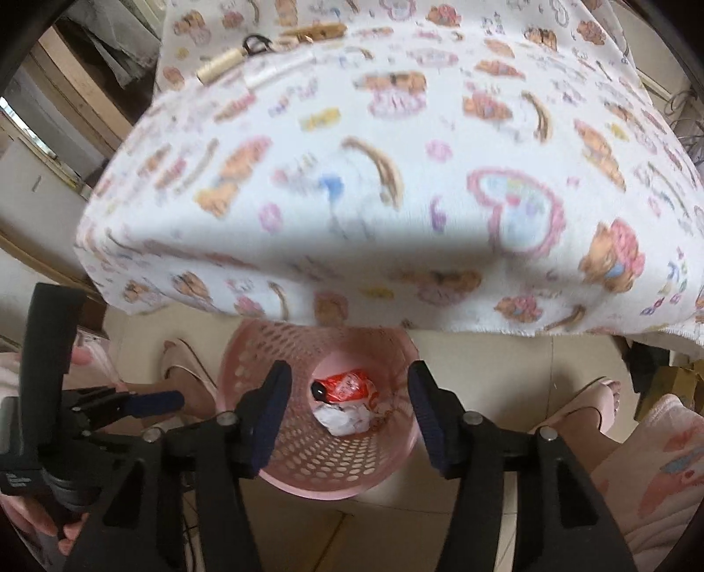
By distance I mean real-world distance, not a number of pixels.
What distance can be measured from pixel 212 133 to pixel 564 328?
0.222m

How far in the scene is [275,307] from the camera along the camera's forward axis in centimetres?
17.1

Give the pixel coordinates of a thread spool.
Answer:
(218, 64)

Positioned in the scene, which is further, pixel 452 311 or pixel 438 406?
pixel 452 311

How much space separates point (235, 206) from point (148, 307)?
0.915 ft

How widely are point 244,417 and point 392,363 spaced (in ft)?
1.183

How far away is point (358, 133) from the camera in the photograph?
0.299ft

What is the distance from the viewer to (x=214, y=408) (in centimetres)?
48.1

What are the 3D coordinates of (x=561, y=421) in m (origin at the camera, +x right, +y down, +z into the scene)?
(0.363, 0.214, 0.320)

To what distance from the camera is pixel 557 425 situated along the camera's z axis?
0.318 m

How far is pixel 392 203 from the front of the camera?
76 millimetres

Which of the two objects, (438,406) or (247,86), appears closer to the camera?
(438,406)

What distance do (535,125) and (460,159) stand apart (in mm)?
50

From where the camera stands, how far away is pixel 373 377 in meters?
0.458

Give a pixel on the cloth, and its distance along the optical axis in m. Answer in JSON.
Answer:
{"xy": [352, 176], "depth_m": 0.083}

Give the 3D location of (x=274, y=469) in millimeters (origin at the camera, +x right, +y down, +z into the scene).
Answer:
(-88, 200, 257)

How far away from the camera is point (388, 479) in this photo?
393mm

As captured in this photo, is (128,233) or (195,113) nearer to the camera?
(128,233)

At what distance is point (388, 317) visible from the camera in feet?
0.508
